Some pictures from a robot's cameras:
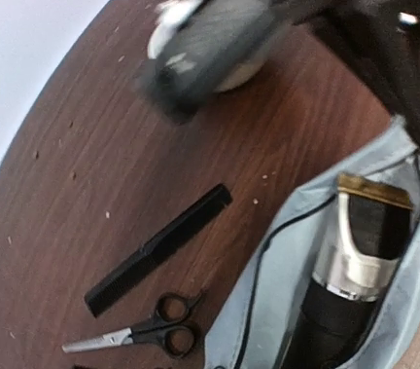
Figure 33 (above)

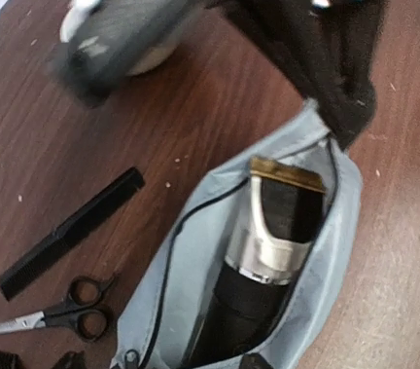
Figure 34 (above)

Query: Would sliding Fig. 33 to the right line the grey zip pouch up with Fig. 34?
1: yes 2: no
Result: 2
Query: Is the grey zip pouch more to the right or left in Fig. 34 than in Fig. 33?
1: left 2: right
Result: 1
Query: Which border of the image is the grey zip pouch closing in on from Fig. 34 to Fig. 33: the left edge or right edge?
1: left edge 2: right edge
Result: 2
